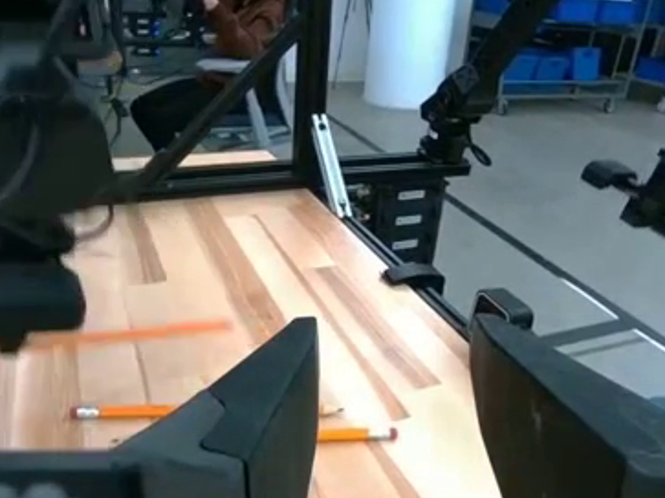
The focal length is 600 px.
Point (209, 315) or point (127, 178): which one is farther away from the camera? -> Point (127, 178).
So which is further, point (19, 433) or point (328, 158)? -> Point (328, 158).
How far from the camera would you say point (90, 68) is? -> 311mm.
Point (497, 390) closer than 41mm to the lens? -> No.
